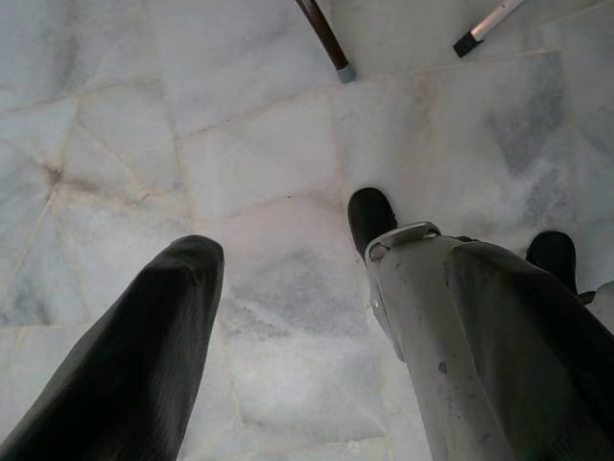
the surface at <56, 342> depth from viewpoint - 688 mm
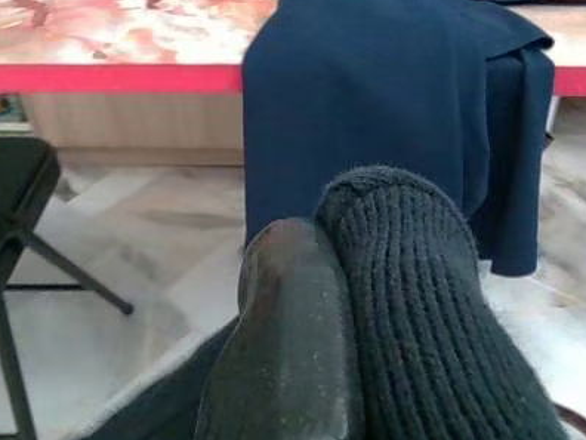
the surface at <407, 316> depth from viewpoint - 63 mm
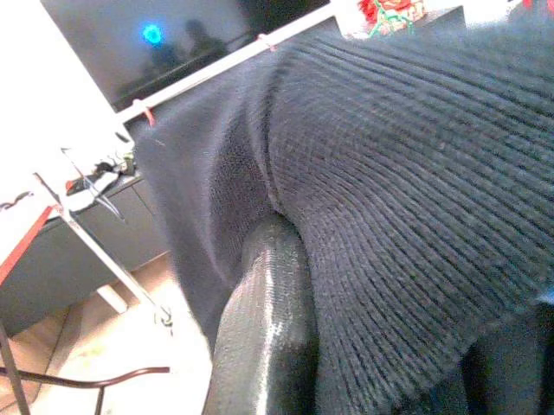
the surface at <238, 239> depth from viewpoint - 96 mm
